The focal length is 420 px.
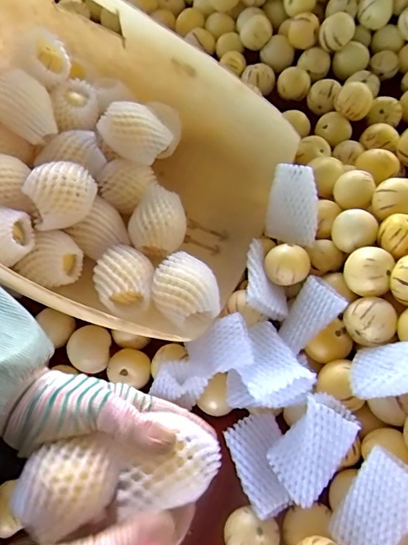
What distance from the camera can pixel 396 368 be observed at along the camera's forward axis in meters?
0.358

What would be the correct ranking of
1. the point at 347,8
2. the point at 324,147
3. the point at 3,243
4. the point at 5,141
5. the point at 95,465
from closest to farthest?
the point at 95,465
the point at 3,243
the point at 5,141
the point at 324,147
the point at 347,8

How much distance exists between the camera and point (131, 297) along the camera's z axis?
443 millimetres

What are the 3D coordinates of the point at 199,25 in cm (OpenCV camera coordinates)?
(-0.7, -41.5, 70.9)

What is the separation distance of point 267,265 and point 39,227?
24.7 centimetres

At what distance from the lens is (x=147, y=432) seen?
0.936ft

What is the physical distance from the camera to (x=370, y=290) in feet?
1.391

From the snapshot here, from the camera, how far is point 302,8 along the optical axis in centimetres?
64.2

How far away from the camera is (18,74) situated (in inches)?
18.51

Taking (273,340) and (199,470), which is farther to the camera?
(273,340)

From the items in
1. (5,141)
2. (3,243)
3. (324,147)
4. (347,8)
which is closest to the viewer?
(3,243)

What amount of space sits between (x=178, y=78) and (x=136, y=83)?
7.1 centimetres

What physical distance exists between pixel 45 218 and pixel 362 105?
444 mm

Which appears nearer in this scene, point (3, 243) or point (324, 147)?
point (3, 243)

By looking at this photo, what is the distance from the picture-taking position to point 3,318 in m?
0.325

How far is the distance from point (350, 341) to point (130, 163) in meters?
0.313

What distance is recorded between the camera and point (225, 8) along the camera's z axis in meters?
0.706

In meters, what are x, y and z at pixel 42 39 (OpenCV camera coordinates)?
(-0.185, -0.267, 0.488)

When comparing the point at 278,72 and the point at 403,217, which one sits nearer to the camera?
the point at 403,217

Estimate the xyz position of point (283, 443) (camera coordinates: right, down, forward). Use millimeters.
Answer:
(75, 161, 399)

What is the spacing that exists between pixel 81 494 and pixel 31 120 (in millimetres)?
379

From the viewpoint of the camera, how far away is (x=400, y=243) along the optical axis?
0.428 metres

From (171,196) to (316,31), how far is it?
0.383 m
